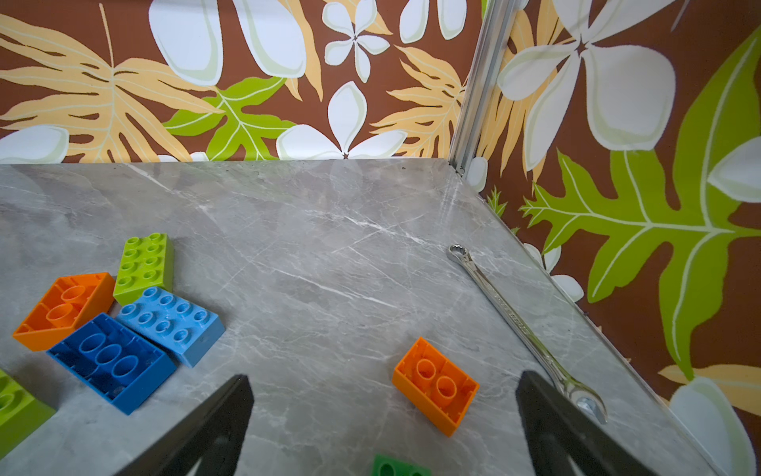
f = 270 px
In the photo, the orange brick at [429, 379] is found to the right of the gripper.
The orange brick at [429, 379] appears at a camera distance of 177 mm.
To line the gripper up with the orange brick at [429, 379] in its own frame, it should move 33 mm to the right and 70 mm down.
